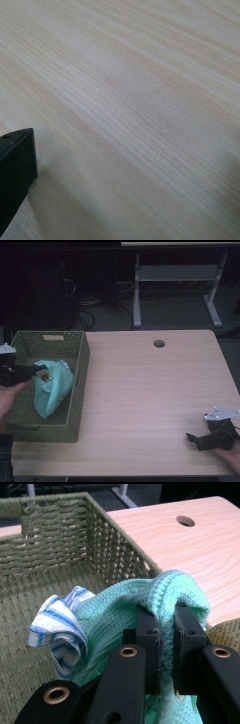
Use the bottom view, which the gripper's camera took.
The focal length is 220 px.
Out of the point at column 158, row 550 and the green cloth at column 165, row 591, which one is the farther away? I'd go with the point at column 158, row 550.
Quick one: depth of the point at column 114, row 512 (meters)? The depth is 0.49 meters.
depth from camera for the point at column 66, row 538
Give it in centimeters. About 32 centimeters.
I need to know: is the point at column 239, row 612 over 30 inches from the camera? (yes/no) No.
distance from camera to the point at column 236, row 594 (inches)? 15 inches from the camera.
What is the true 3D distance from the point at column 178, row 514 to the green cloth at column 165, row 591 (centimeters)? Approximately 51 centimeters.
